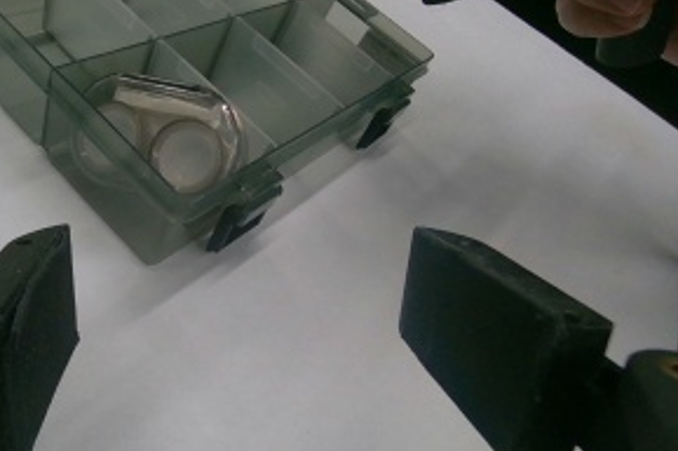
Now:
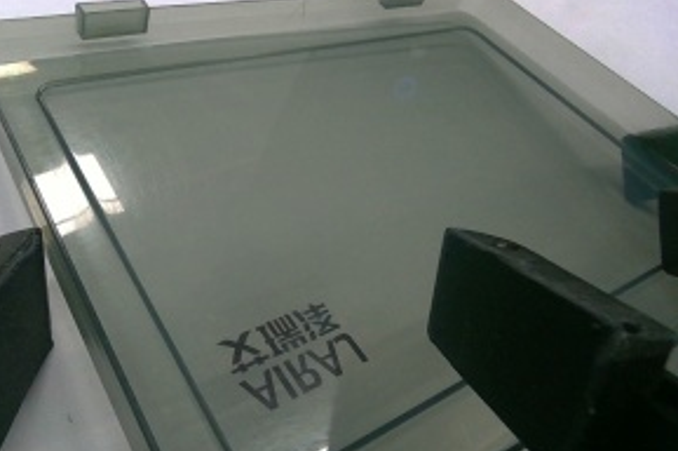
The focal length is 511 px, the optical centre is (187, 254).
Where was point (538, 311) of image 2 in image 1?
on the gripper
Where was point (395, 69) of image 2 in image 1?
out of view
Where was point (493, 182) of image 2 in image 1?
out of view
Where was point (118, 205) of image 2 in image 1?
out of view
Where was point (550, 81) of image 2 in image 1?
out of view
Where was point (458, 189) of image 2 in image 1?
out of view
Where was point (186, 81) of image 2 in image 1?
out of view
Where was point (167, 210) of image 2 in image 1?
out of view
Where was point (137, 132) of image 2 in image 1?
out of view
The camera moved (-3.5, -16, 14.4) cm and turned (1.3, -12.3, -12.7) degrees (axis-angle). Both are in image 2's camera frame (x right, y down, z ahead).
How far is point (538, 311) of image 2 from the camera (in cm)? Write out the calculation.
Match in image 1: it moves with the camera, so can't triangulate
Depth ≈ 7.0 cm
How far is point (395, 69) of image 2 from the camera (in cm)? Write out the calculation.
Match in image 1: out of view, so can't triangulate
Depth ≈ 18.4 cm
